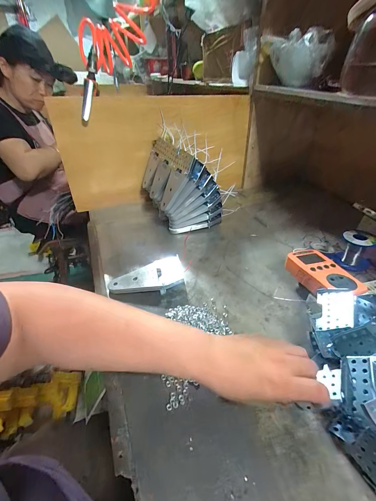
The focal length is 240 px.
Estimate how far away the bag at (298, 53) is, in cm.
52.2
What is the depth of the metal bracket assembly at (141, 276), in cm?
44.3
